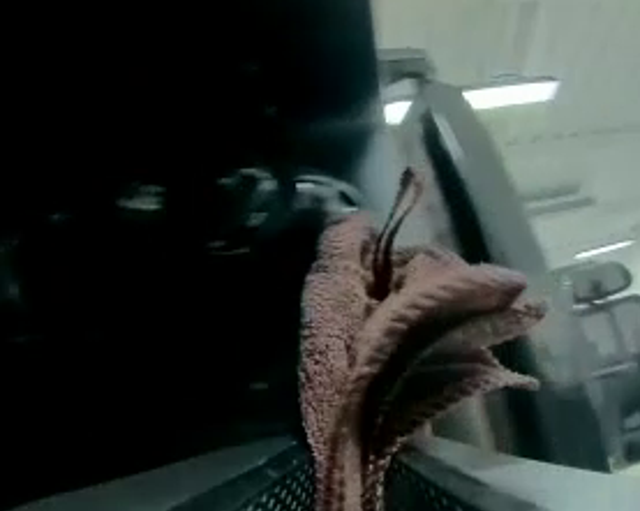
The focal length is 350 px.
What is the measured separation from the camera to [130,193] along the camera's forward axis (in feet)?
0.388

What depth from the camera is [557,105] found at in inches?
91.63

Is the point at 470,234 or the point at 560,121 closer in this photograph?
the point at 470,234

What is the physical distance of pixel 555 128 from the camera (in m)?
2.589

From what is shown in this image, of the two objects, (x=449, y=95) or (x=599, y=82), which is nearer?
(x=449, y=95)

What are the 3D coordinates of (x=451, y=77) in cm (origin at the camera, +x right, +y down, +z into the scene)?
(88.4, -122.4, 211.4)

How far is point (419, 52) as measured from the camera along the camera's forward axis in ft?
0.619

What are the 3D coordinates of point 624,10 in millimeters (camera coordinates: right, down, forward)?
(1972, -1627, 1492)

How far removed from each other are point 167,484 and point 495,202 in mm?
176

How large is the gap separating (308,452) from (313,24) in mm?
150

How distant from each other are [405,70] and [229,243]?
0.499 feet

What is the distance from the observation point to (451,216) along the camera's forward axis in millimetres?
173

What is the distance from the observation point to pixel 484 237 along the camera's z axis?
0.513 feet

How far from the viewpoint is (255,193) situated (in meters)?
0.123

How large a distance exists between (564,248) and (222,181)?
4.653 m

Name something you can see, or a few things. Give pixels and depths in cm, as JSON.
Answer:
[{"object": "pinkish-brown cloth", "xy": [398, 352], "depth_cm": 9.3}]

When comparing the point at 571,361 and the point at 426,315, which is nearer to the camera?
the point at 426,315

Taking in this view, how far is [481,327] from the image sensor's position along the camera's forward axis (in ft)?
0.310
